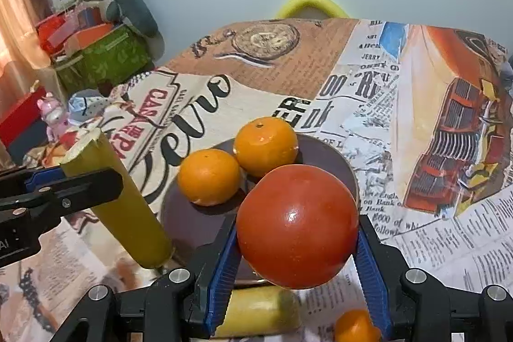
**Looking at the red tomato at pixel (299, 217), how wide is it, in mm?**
44 mm

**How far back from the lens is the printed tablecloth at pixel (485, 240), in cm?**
20.1 cm

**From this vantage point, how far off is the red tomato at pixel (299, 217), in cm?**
9.1 cm

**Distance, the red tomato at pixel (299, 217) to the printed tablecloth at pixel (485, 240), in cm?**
21.0 cm

